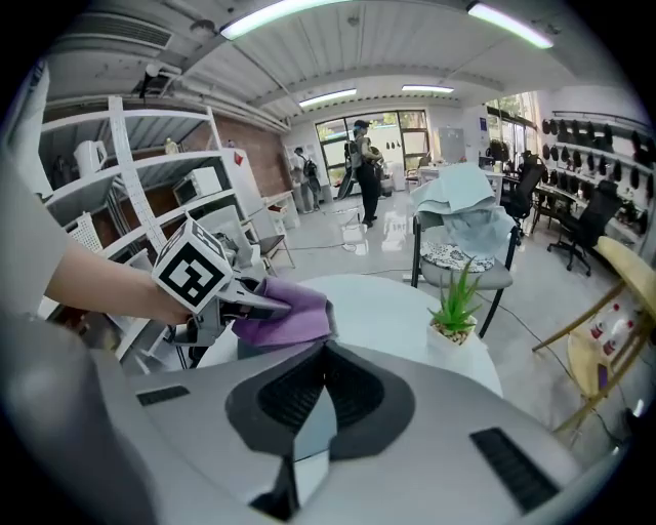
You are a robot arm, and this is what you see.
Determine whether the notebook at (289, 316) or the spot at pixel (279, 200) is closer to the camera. notebook at (289, 316)
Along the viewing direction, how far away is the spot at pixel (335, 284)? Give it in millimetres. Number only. 349
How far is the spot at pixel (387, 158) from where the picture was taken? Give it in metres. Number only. 3.884
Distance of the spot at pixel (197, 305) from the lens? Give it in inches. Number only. 5.2
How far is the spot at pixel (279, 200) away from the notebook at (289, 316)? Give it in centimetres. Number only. 280.8
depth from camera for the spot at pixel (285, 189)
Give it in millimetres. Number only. 3980
